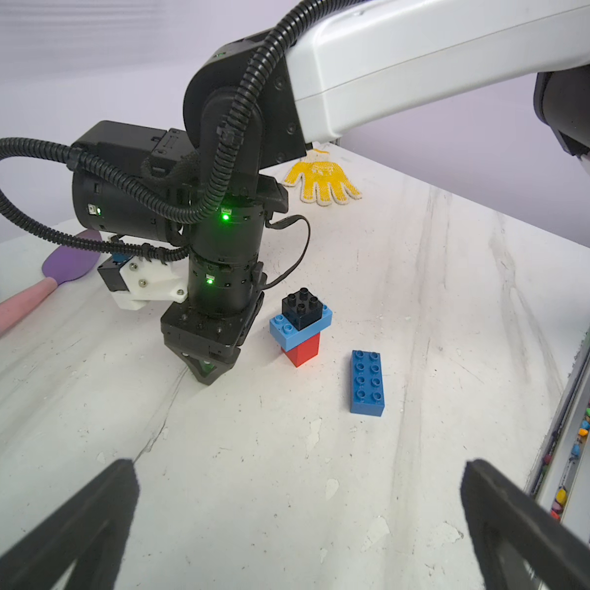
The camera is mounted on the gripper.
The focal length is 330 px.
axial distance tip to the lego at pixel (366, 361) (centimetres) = 24.0
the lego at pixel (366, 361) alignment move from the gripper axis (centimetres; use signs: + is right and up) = 6.8, -14.9
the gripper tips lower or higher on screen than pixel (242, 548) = higher
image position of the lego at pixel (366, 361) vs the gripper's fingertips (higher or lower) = higher
